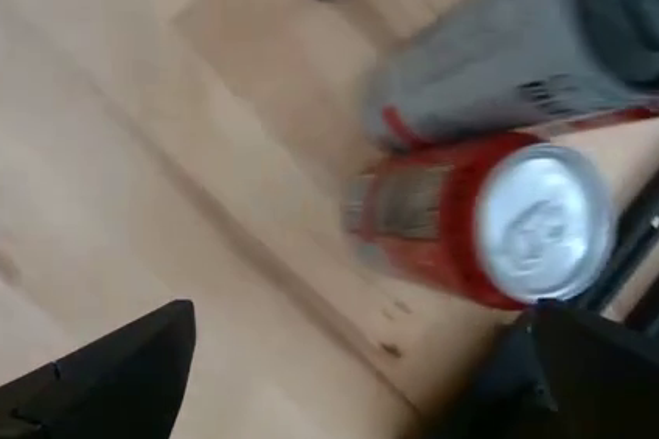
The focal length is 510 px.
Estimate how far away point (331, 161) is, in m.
0.273
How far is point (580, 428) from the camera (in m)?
0.091
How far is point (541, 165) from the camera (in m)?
0.169
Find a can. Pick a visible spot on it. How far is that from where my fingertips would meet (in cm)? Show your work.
Where the fingertips would meet: at (373, 317), depth ≈ 10.9 cm
Can: at (479, 214), depth ≈ 16.4 cm
Forward = object depth − fingertip depth = 16.4 − 10.9 = 5.5 cm
Right of the fingertips ≈ 4.0 cm
Down from the fingertips ≈ -2.4 cm
Distance = √(forward² + right² + down²) = √(5.5² + 4.0² + (-2.4)²) = 7.2 cm
